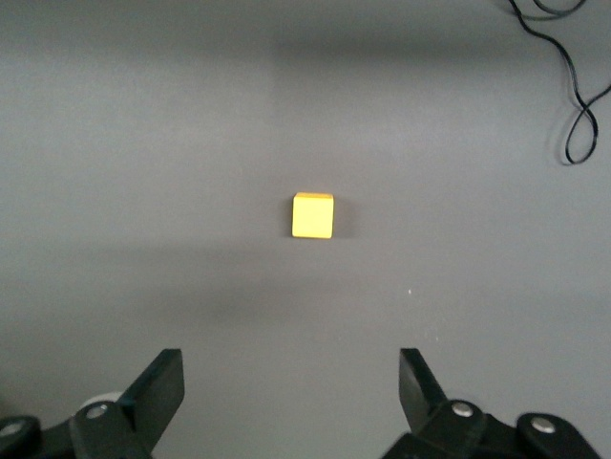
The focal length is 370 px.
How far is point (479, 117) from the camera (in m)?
0.487
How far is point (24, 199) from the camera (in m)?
0.530
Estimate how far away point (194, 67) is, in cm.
48.6
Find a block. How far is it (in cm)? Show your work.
Position in the image: (312, 215)
Opposite edges: (291, 214), (334, 216)
Apparent span = sqrt((334 - 291)^2 + (216 - 214)^2) = 43 px
Real span ≈ 5.4 cm
Depth = focal length * real span / apparent span = 370 * 5.4 / 43 = 46.5 cm
